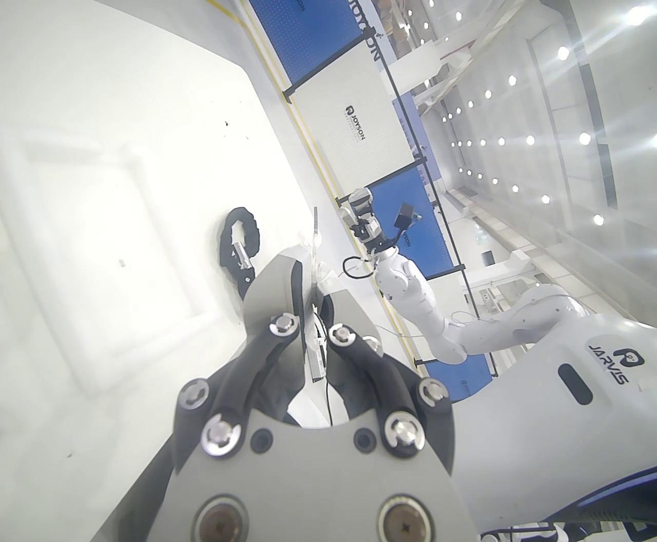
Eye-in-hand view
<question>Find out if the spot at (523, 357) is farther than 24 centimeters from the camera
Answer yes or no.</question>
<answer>yes</answer>
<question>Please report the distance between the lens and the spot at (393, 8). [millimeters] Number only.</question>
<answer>4301</answer>
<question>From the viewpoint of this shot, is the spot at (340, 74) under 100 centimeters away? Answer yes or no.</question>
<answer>no</answer>
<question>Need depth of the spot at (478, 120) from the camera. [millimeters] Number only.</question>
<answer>5609</answer>
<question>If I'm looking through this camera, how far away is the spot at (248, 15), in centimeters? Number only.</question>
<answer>249.7</answer>
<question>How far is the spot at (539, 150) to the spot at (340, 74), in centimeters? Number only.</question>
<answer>436.5</answer>
